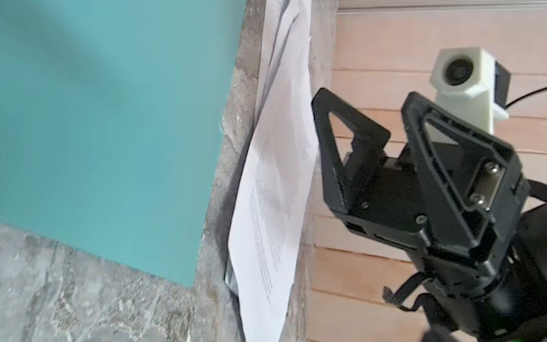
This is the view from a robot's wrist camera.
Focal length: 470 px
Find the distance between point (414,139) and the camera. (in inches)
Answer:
10.8 in
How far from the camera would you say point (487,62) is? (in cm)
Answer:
34.7 cm
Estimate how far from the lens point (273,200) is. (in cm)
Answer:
47.8 cm
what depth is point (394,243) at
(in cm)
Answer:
34.1 cm
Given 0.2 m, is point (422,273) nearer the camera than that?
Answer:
no
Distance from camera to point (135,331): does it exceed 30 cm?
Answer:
no
